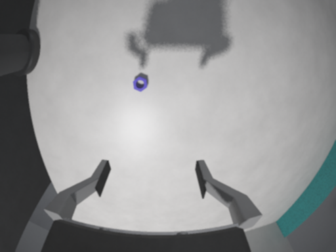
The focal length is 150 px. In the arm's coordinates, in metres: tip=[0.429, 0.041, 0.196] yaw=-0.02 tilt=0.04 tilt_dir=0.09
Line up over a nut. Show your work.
Nut: pixel (140, 88)
Spot straight below the gripper: (154, 110)
Gap right in the picture ≈ -0.020 m
Gap up in the picture ≈ 0.038 m
Picture right, in the arm's axes = (cos(yaw), sin(yaw)) = (cos(-0.02), sin(-0.02)) = (1.000, -0.020)
Picture up, in the arm's axes = (-sin(yaw), cos(yaw)) = (0.020, 1.000)
Move = gap right · picture right + gap up · picture up = -0.020 · (1.000, -0.020) + 0.038 · (0.020, 1.000) = (-0.019, 0.038) m
Target = tip + move = (0.429, 0.041) + (-0.019, 0.038) = (0.410, 0.079) m
Distance to move = √((-0.019)² + 0.038²) = 0.042 m
Lined up before the move (within 0.02 m)? 0.042 ≥ 0.02, so no
